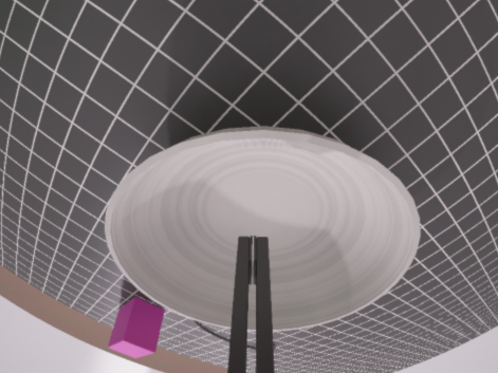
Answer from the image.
Centering the claw on the spot at <374, 314> means moving it 13 centimeters right and 16 centimeters down.
Laterally, the block @ <136, 329> lies away from the gripper tips by 11 centimeters left.
In the left-right direction, the spot at <183, 175> is displaced from the claw by 4 centimeters left.
In the gripper's forward direction, the gap from the tips to the block @ <136, 329> measures 4 centimeters.
Aligning the TCP with the bowl @ <276, 197> requires a shift to the right.
To be level with the bowl @ <276, 197>, the gripper must still advance 3 centimeters.
In the tool frame, the up-or-down offset from the tool line to the block @ <136, 329> is 15 centimeters down.
